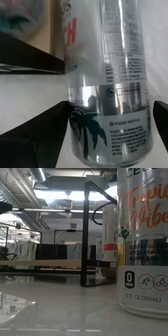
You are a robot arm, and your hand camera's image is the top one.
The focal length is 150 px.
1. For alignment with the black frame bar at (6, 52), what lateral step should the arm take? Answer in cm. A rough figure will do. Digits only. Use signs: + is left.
+4
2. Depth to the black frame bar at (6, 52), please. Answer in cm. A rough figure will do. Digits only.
6
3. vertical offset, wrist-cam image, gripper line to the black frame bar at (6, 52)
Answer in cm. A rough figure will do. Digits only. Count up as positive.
+5
